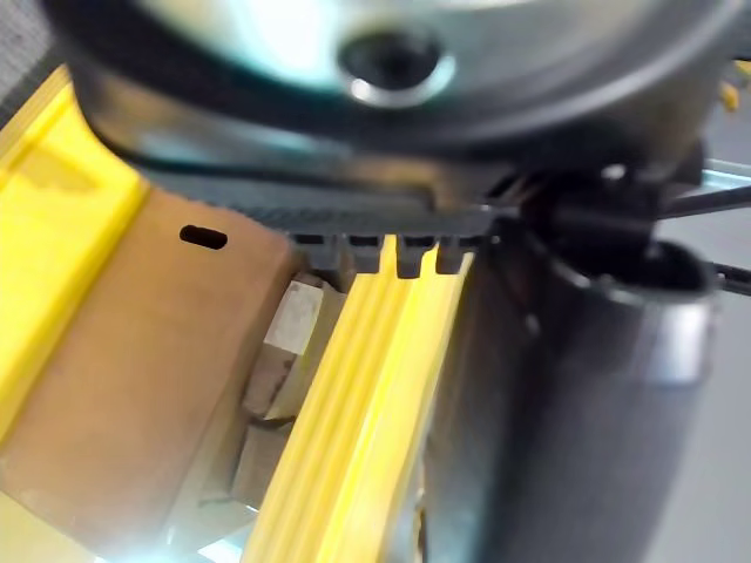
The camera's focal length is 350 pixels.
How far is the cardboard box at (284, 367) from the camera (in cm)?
43.2
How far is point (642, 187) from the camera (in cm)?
5.4
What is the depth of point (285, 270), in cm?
47.8
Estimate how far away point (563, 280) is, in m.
0.045
